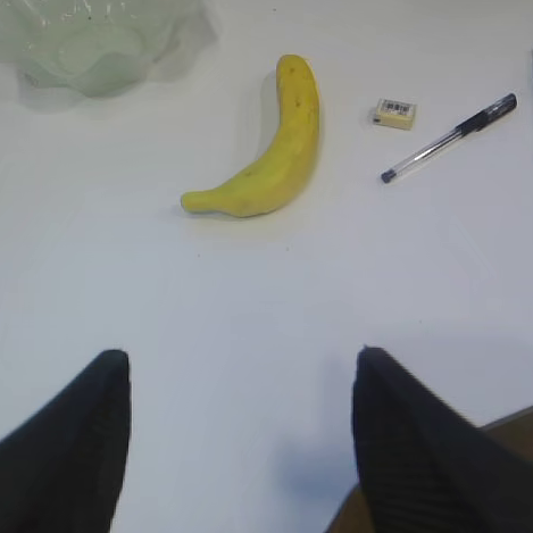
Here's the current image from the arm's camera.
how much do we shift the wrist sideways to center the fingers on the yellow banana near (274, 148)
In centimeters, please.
2.9 centimeters right, more or less.
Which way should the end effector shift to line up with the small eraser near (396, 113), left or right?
That's right.
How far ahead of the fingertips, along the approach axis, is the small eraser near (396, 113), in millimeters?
Approximately 385 millimeters.
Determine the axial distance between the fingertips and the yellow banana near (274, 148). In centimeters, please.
About 32.5 centimeters along the axis.
